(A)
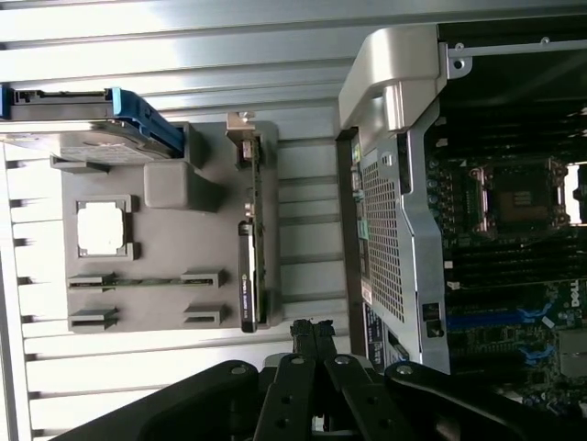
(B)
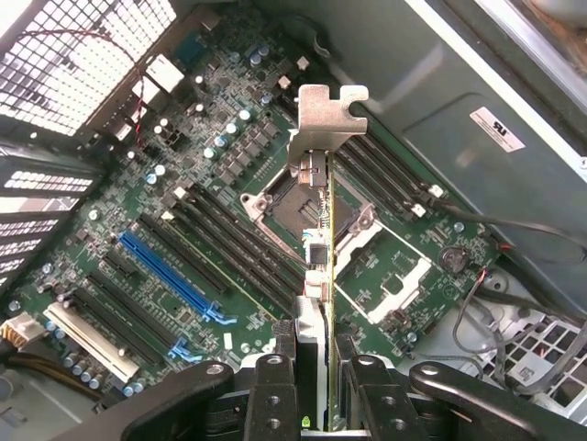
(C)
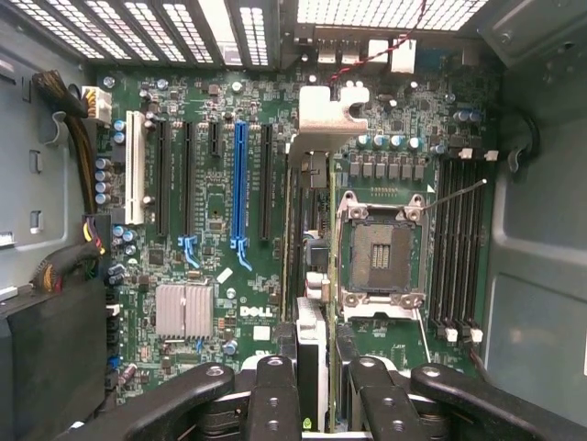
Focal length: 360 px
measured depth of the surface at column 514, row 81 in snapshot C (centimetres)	27.4
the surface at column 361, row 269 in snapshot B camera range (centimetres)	30.1
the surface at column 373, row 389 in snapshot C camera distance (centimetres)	9.4
